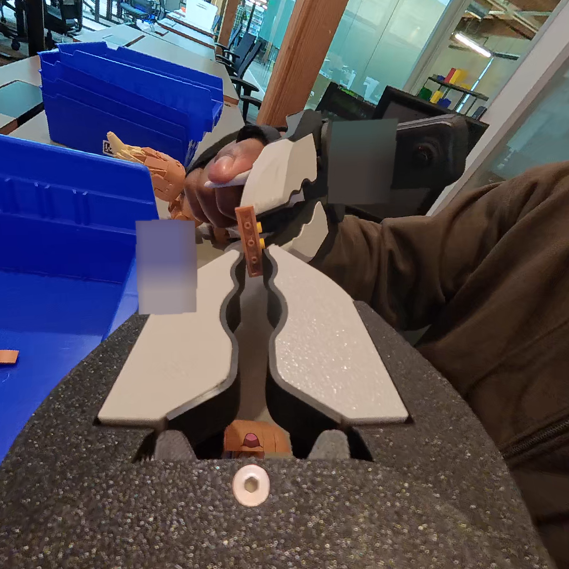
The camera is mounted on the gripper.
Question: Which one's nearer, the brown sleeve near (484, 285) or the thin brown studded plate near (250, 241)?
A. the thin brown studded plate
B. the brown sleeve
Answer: A

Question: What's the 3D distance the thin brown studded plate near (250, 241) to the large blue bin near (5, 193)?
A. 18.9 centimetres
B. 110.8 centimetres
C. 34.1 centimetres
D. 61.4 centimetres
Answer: A

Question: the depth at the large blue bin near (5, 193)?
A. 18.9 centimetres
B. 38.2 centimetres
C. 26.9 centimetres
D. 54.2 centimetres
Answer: A

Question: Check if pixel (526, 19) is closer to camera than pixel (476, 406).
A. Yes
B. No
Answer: B

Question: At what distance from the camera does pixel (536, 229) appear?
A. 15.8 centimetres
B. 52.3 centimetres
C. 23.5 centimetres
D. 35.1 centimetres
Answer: D

